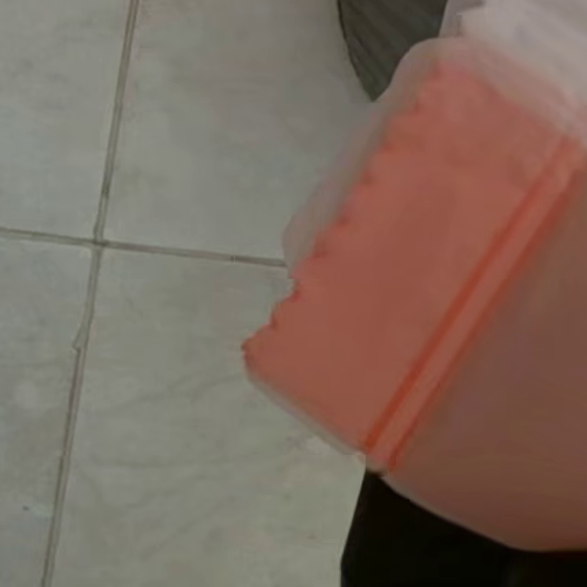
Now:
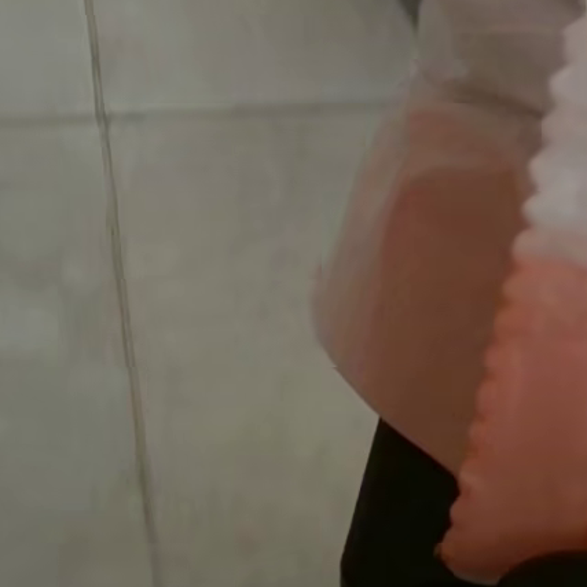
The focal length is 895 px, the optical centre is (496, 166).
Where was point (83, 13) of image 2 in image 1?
[106, 139]
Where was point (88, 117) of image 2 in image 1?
[84, 241]
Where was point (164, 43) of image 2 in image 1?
[179, 181]
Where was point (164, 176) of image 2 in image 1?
[145, 311]
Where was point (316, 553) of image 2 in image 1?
out of view
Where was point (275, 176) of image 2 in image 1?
[257, 328]
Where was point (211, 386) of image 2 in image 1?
[138, 533]
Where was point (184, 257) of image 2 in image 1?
[145, 395]
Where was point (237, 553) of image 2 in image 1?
out of view
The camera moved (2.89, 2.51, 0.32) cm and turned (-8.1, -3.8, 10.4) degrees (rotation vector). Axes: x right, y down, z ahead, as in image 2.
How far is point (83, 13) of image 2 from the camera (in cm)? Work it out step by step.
Same point in image 1: (106, 139)
Lens distortion: small
Without the rotation = (106, 139) rotated by (8.1, 3.8, -10.4) degrees = (162, 79)
Shift in x = 162 - 83 = 79 px
Pixels from centre = 162 - 496 = -334 px
Depth = (focal length * move right - pixels from centre * move ahead) / shift = (895 * 2.89 - (-334) * 0.32) / 79 = (2586.55 - (-106.88)) / 79 = 2693.43 / 79 = 34.1 cm
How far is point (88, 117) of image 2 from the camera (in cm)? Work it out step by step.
Same point in image 1: (84, 241)
Lens distortion: small
Without the rotation = (84, 241) rotated by (8.1, 3.8, -10.4) degrees = (165, 180)
Shift in x = 165 - 88 = 77 px
Pixels from centre = 165 - 496 = -331 px
Depth = (focal length * move right - pixels from centre * move ahead) / shift = (895 * 2.89 - (-331) * 0.32) / 77 = (2586.55 - (-105.92)) / 77 = 2692.47 / 77 = 35.0 cm
